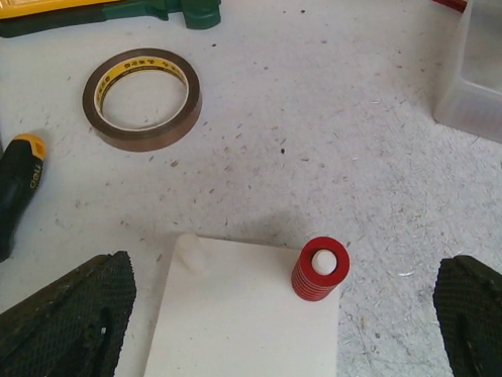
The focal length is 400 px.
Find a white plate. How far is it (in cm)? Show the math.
Location: (244, 321)
Endpoints: (159, 305), (337, 313)
Size in the image = √((337 - 159)² + (313 - 305)²) = 178 px
Actual size ≈ 12.2 cm
Distance = focal length · actual size / size in the image = 400 · 12.2 / 178 = 27.4 cm
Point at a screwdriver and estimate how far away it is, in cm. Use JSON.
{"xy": [2, 205], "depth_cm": 28.0}
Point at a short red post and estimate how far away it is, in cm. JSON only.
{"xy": [320, 268], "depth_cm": 22.6}
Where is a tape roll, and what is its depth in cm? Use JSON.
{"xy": [141, 99], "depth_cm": 36.0}
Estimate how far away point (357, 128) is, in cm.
35.9
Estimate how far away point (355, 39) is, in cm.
41.4
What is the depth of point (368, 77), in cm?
39.0
